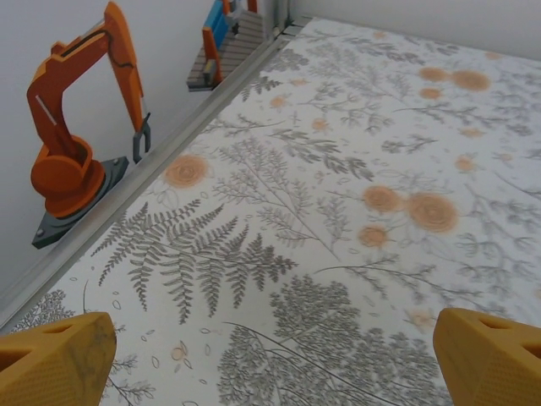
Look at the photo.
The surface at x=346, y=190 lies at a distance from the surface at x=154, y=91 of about 23.6 centimeters.
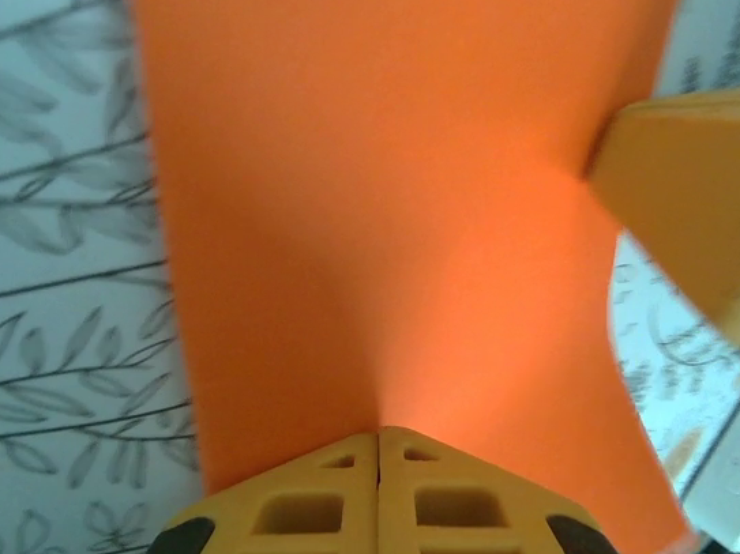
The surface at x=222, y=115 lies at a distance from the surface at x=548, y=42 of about 5.3 centimeters.
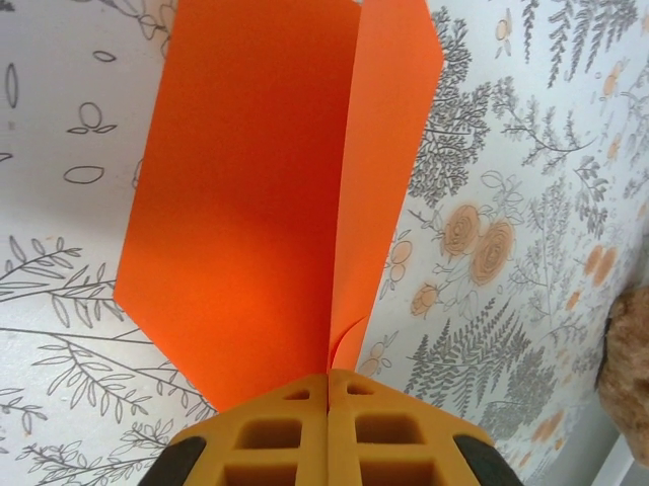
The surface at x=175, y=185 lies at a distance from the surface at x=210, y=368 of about 6.1 centimeters.
